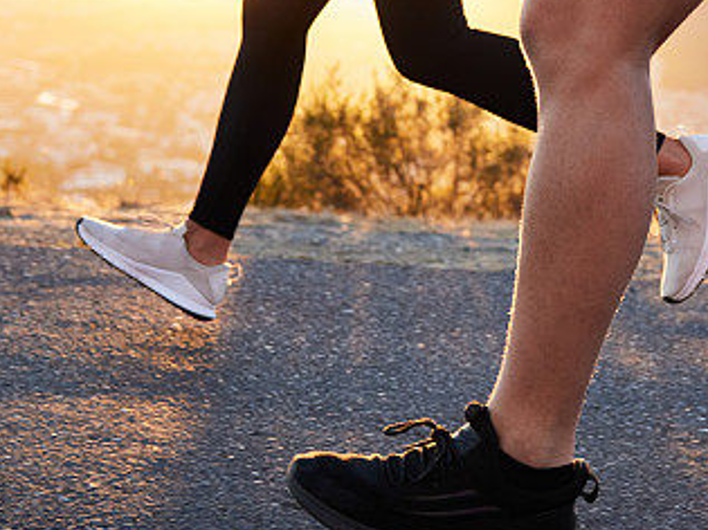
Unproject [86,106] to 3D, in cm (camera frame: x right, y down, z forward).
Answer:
(-557, -337, 2610)

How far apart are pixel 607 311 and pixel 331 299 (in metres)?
1.88

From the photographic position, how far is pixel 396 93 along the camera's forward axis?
7.29 metres

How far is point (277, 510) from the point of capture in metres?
1.84

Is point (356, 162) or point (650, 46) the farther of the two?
point (356, 162)

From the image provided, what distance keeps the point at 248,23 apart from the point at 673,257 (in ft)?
3.39

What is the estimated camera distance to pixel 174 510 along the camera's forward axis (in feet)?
5.96

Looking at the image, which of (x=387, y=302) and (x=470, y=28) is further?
(x=387, y=302)

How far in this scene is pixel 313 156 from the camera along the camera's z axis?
7269mm

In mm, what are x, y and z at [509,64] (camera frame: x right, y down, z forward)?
(304, -395, 2328)

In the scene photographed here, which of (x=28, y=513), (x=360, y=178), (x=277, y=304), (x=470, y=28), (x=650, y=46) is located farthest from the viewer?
(x=360, y=178)

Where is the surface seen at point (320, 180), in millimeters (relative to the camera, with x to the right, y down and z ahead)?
(-191, -504, 7193)

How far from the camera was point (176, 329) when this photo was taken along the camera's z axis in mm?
2942

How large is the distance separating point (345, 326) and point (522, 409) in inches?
60.2

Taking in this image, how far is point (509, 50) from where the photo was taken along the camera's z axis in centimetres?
233

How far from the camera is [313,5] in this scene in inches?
101

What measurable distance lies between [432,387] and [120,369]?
639mm

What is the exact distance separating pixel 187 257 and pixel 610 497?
1.16 meters

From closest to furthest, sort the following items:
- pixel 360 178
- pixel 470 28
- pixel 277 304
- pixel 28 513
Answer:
pixel 28 513 → pixel 470 28 → pixel 277 304 → pixel 360 178

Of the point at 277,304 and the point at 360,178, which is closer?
the point at 277,304

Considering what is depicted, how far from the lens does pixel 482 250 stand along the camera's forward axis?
14.5ft

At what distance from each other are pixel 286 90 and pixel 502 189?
4.70 m

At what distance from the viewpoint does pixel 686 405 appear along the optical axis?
96.6 inches
